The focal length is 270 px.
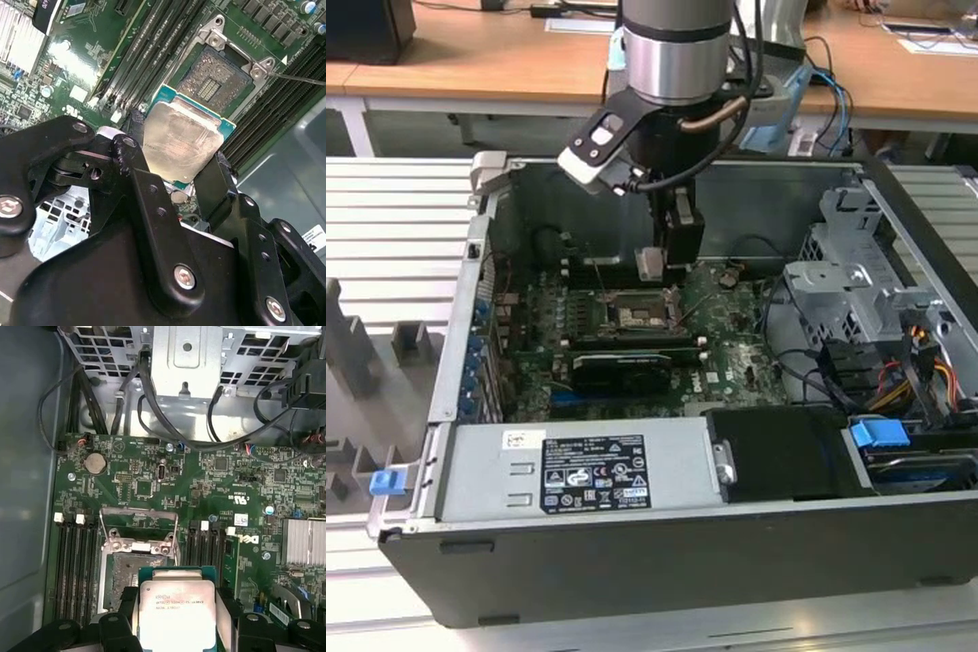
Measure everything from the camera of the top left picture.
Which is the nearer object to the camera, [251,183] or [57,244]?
[57,244]

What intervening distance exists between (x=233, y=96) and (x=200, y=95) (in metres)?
0.03

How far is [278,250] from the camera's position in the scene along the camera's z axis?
0.11 m

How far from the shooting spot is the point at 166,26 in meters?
0.21

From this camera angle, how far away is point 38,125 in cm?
9.1

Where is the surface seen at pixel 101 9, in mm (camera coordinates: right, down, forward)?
(-47, -118, 204)

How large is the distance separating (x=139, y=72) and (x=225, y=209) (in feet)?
0.50

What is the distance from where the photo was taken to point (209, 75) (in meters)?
0.23

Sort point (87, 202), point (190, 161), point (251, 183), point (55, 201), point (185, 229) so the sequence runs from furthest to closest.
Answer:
point (87, 202), point (55, 201), point (251, 183), point (190, 161), point (185, 229)

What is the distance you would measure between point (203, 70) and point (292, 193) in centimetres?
12.7

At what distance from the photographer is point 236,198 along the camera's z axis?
12.1cm

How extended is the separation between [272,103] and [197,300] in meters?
0.22

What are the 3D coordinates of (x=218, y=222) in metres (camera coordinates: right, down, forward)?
(0.025, 0.027, 0.122)

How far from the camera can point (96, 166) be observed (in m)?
0.10

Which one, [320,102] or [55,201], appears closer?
[320,102]

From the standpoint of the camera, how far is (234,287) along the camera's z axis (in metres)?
0.08

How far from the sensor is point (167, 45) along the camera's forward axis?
217 millimetres

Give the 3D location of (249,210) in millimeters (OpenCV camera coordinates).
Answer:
(36, 20, 114)

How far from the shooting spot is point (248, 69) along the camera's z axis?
0.746 ft

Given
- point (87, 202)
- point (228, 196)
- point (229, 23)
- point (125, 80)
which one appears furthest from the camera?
point (87, 202)

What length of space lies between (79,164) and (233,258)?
0.209ft

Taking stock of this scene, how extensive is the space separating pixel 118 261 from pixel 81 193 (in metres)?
0.28

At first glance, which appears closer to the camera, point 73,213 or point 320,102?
point 320,102
